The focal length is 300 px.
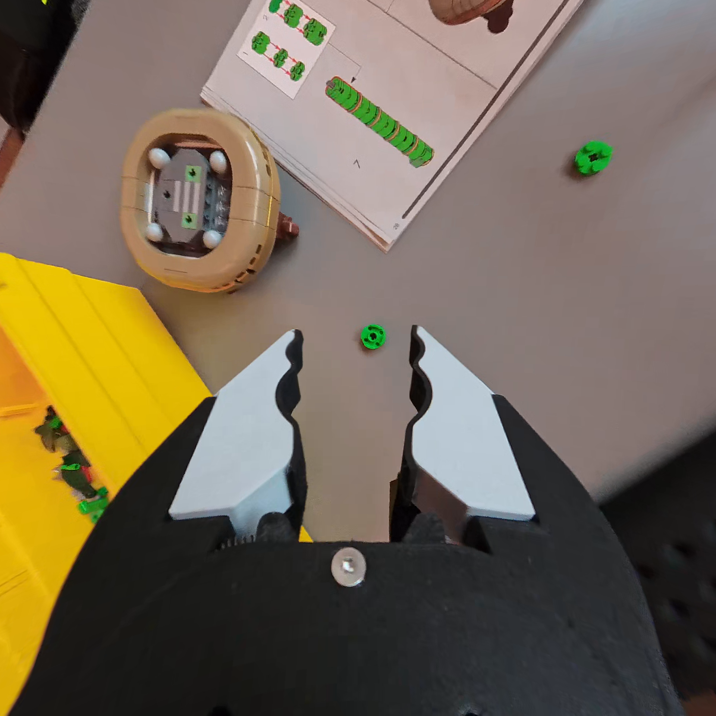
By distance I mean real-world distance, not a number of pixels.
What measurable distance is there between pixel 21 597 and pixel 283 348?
1.003ft

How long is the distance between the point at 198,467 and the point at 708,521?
0.228 meters

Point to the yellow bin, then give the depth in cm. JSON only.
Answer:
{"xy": [97, 348], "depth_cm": 17.3}

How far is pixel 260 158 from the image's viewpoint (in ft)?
0.515

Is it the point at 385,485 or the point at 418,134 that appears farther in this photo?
the point at 385,485

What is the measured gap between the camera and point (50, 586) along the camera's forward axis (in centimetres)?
23.6

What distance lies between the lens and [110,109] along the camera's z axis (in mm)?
232

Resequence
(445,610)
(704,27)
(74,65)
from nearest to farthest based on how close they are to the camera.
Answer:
(445,610), (704,27), (74,65)

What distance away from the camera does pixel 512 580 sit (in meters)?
0.049

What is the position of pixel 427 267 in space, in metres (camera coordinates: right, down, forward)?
(0.043, -0.057, 0.188)

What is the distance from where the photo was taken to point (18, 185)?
0.264 meters

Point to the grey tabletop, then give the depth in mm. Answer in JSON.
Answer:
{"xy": [503, 310], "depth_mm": 179}

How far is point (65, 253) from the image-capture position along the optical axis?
25.9cm

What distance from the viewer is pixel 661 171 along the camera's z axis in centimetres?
15.4

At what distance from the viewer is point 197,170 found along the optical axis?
16.0 cm

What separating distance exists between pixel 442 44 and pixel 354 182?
0.280 ft

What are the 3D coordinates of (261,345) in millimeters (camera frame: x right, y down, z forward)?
(-71, -9, 222)

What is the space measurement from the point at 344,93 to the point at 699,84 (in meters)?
0.183

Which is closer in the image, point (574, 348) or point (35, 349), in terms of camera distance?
point (35, 349)
